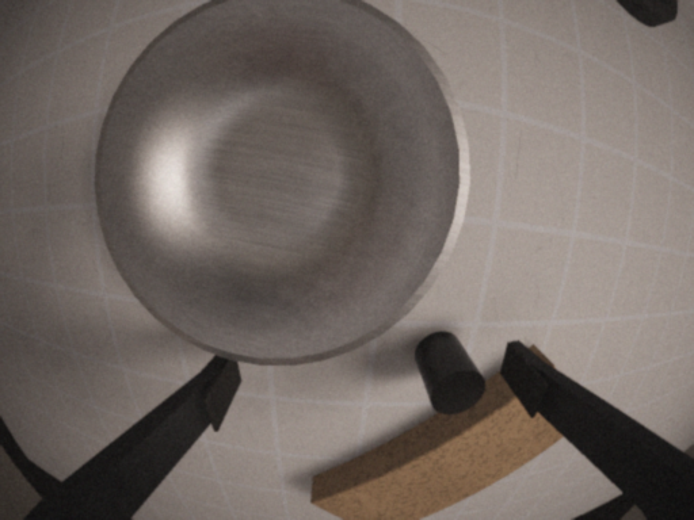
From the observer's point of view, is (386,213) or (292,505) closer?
(386,213)

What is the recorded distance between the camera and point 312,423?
145 millimetres

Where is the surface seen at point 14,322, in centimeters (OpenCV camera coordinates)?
(-26.5, 5.0, 13.3)

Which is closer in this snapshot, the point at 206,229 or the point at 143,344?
the point at 206,229

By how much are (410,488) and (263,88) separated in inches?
8.06

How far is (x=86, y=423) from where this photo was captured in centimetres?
15.6

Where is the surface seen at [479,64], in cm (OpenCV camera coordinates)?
(5.5, -8.1, 10.0)

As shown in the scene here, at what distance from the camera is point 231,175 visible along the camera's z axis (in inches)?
4.25

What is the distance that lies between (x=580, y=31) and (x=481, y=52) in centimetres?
7.0

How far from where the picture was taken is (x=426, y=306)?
0.13 metres

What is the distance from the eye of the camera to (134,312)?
128 millimetres

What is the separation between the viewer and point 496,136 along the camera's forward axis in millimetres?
108

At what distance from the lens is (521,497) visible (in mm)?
181

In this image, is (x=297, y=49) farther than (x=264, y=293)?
No

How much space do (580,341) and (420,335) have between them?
104 millimetres

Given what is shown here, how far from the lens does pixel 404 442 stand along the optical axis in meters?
0.14
